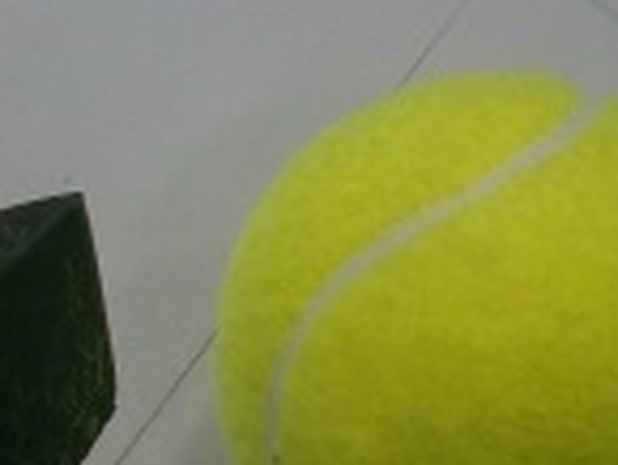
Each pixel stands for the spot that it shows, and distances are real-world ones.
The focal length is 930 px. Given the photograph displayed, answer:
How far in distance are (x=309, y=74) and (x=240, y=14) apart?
0.057ft

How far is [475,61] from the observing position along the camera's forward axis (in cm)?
17.6

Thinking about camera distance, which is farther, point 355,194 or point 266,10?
point 266,10

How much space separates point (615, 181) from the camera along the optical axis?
84 mm

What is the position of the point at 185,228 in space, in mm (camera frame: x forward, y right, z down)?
(151, -19, 0)

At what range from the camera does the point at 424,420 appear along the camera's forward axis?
3.17 inches

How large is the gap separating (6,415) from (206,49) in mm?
102

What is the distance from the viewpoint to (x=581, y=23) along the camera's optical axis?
0.609ft

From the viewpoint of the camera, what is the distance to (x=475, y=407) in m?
0.08

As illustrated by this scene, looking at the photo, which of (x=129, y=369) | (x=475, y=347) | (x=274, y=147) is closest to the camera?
(x=475, y=347)

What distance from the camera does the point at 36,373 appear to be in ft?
0.28

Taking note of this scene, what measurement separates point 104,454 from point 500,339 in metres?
0.07

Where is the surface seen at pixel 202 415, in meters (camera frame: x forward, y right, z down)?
(0.136, -0.015, 0.027)

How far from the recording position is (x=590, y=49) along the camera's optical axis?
0.18 m

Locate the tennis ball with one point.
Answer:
[500,356]

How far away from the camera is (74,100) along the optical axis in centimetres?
16.1

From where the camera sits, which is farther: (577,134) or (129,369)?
(129,369)
